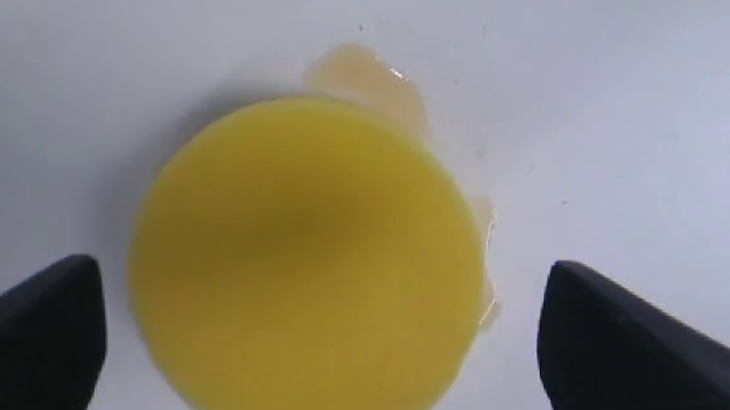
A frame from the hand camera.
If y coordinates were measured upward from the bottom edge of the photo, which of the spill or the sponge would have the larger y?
the spill
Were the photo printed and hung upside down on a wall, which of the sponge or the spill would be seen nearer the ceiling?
the sponge
